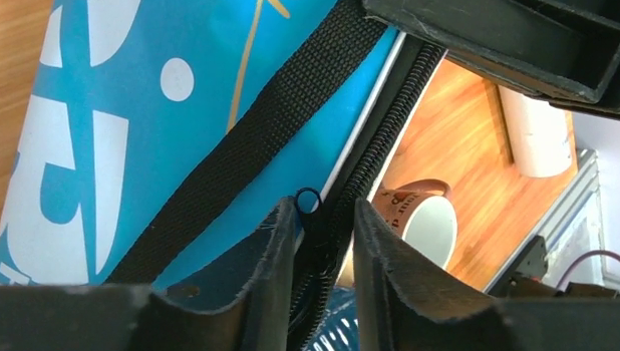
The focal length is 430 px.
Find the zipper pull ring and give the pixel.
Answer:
(306, 200)

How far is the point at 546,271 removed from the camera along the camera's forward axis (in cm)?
63.9

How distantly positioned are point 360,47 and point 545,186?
58.6 centimetres

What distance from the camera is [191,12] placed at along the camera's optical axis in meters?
0.162

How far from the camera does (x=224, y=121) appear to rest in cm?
16.1

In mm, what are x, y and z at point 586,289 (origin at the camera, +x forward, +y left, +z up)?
(518, -337, -139)

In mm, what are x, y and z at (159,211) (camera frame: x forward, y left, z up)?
(173, 59, -14)

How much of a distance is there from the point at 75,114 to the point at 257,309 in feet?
0.508

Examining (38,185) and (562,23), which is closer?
(562,23)

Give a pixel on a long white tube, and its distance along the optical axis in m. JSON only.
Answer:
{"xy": [537, 130], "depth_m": 0.483}

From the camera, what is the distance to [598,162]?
2.377ft

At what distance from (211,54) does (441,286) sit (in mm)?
121

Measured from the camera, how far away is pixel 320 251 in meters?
0.146

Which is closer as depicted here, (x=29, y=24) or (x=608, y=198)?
(x=29, y=24)

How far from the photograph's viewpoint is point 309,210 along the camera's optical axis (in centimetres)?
14.8

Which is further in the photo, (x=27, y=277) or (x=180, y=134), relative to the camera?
(x=27, y=277)

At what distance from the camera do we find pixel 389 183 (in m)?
0.421

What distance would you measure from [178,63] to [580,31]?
142 millimetres

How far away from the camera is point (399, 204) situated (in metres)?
0.318
